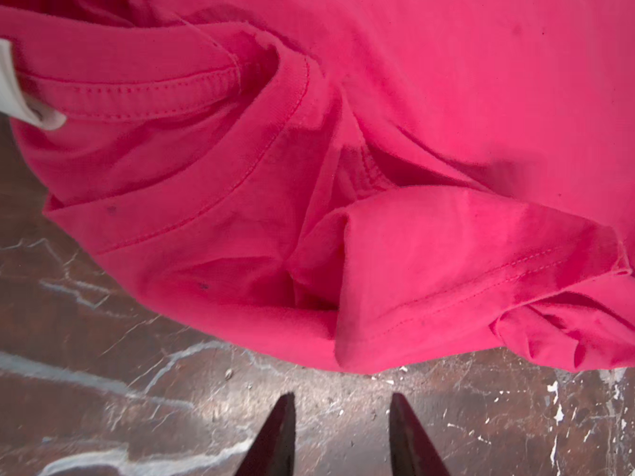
Distance, point x=232, y=28 to point x=546, y=30 in inches? Round it. Format: JSON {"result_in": 8}
Give me the range from the camera to point x=505, y=41. Measure in inches. Round it. Format: JSON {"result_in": 7}
Work out how far point x=546, y=30 is from the camera's viewpoint. Measure in inches. Round it. Format: JSON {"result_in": 7}
